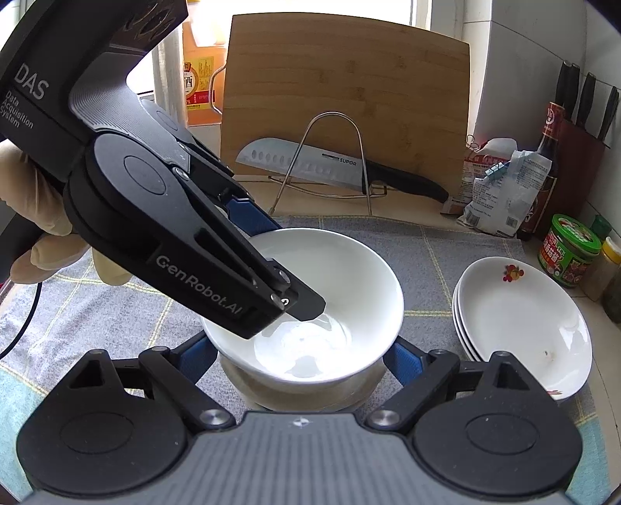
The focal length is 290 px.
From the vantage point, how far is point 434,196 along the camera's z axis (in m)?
0.37

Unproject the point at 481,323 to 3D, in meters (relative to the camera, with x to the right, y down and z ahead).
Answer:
(0.182, 0.057, 0.248)

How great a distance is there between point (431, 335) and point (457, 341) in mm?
30

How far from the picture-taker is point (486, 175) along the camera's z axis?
364mm

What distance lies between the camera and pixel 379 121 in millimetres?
352

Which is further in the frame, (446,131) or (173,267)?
(446,131)

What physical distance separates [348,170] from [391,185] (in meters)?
0.06

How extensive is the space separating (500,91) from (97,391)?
590mm

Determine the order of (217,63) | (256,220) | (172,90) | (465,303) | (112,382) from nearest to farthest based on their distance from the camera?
(112,382) → (256,220) → (465,303) → (172,90) → (217,63)

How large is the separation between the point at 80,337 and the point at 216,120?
0.39 metres

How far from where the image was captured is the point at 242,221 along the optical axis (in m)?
0.18

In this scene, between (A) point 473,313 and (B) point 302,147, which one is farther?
(B) point 302,147

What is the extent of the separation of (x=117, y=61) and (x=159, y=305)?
0.25 meters

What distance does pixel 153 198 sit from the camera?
7.3 cm

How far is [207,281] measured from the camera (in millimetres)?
84

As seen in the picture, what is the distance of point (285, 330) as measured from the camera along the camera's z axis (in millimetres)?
170

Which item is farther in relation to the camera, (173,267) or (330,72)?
(330,72)

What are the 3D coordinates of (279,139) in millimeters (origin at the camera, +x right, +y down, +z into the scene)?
(-30, -168, 360)

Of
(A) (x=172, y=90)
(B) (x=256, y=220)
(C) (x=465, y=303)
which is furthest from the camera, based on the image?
(A) (x=172, y=90)

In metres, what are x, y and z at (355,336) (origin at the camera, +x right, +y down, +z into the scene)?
(0.031, 0.040, 0.161)

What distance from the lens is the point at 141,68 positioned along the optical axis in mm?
467

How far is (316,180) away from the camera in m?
0.39

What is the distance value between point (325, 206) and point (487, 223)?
26.4 cm
